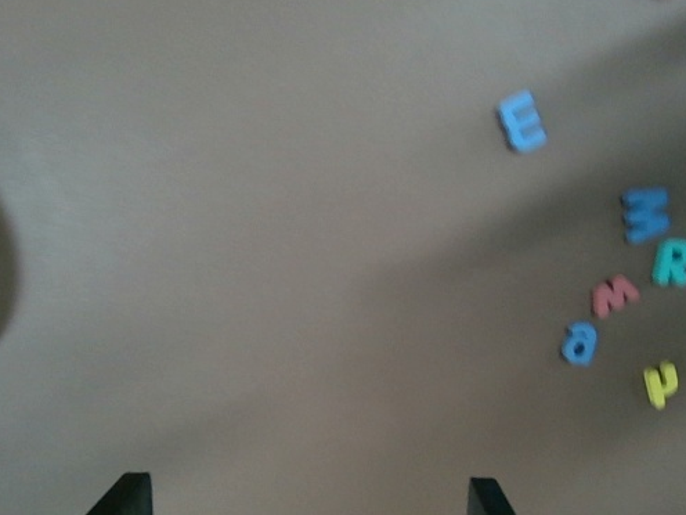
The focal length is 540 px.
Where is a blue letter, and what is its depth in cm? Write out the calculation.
Position in the image: (516, 111)
Endpoints: (512, 96), (530, 149)
Size in pixels = √((530 − 512)² + (149 − 96)²) = 56 px
True size ≈ 4.0 cm
Distance = focal length × true size ÷ size in pixels = 540 × 4.0 ÷ 56 = 38.6 cm
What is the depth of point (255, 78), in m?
0.37
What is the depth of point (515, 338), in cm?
43.5
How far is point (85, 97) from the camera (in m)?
0.36
